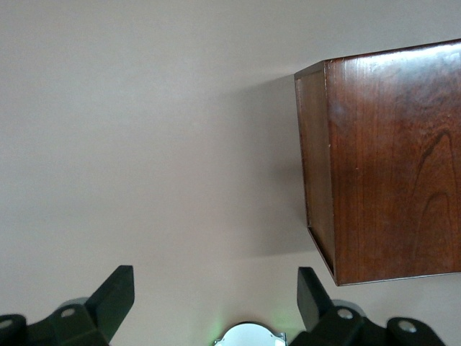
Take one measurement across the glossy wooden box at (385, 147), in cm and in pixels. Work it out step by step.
Real span ≈ 33.9 cm
Edge pixels: (377, 52), (397, 278)
Span in the image = √((397 - 377)² + (278 - 52)²) = 227 px
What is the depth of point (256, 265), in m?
0.681
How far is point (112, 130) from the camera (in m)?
0.609
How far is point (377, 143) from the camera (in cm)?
38.7
